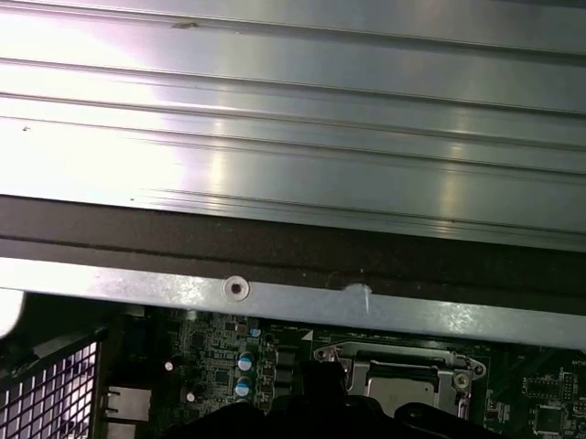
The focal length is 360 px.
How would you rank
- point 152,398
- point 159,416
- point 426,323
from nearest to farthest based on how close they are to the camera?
point 426,323 < point 152,398 < point 159,416

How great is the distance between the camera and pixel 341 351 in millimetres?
215

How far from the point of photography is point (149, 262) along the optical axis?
6.9cm

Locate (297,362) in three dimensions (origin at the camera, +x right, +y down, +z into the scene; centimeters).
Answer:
(0.3, 8.2, 21.5)

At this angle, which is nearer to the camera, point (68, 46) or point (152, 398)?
point (152, 398)

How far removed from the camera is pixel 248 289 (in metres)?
0.069

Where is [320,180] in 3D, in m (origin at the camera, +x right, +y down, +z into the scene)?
(0.020, -0.030, 0.246)

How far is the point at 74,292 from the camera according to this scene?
69 mm

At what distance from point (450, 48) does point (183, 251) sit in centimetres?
24.2

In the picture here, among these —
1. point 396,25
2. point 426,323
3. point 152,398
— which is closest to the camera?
point 426,323

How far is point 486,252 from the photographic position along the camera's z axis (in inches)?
2.72

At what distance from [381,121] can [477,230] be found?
9.8 cm

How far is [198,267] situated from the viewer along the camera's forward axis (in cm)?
6.9

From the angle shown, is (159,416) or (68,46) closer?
(159,416)

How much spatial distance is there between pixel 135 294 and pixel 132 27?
0.782ft

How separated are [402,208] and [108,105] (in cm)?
21.1

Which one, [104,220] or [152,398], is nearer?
[104,220]

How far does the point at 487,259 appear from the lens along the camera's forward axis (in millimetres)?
69

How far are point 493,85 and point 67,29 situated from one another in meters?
0.287

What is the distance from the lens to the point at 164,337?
217 millimetres

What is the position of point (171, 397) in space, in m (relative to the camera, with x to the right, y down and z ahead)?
(-0.072, 0.103, 0.215)

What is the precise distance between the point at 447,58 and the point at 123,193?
0.236m

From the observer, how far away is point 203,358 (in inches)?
8.53
